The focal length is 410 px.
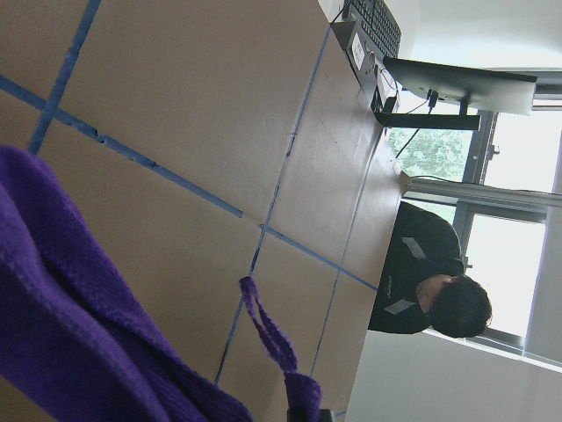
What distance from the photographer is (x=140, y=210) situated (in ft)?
1.50

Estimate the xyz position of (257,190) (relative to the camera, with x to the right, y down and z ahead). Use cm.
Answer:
(-3.8, -3.7, 65.2)

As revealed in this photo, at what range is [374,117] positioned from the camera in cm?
106.3

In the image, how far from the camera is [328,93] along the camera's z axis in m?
0.81

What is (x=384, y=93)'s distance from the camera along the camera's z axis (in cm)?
130.4

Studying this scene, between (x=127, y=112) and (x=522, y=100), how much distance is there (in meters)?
0.90

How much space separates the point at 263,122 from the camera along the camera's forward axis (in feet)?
2.08

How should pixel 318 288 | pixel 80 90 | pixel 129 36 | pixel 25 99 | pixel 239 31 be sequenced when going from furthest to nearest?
pixel 318 288 > pixel 239 31 > pixel 129 36 > pixel 80 90 > pixel 25 99

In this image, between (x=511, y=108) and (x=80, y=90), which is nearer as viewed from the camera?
(x=80, y=90)

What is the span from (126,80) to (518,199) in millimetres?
1288

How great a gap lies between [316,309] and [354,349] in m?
0.40

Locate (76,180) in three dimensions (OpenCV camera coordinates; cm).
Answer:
(-19.3, -3.1, 38.5)

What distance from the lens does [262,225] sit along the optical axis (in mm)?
680

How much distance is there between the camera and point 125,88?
412mm

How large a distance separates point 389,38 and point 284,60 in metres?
0.78

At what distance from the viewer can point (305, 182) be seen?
0.79 metres

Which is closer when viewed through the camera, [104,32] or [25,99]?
[25,99]

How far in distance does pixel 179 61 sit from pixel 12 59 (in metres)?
0.18

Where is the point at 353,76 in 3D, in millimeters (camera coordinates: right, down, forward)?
(159, -301, 901)

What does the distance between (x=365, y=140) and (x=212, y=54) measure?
60.5 centimetres

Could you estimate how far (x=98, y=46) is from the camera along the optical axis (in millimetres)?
381

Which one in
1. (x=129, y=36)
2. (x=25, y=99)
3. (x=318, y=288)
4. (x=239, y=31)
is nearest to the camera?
(x=25, y=99)

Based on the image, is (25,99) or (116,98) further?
(116,98)
